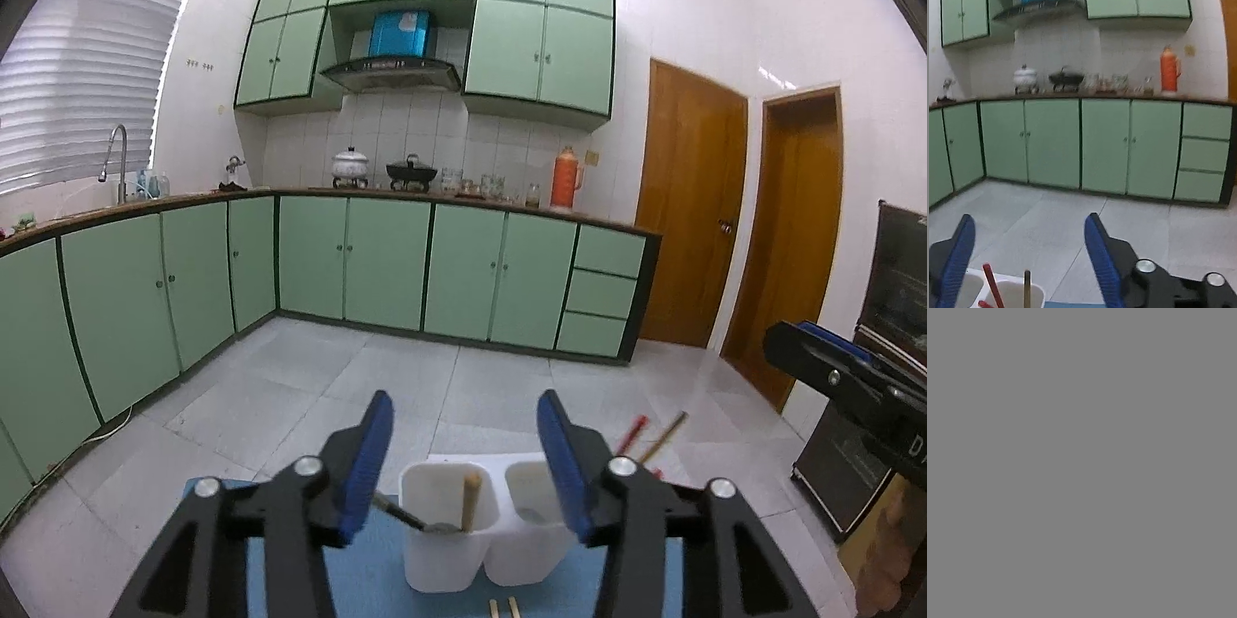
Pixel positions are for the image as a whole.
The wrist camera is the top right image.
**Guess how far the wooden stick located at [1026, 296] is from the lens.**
~0.8 feet

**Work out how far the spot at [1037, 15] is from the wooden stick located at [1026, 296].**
~7.1 feet

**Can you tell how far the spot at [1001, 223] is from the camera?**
~5.1 feet

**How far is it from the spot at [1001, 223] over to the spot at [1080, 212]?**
~1.8 feet

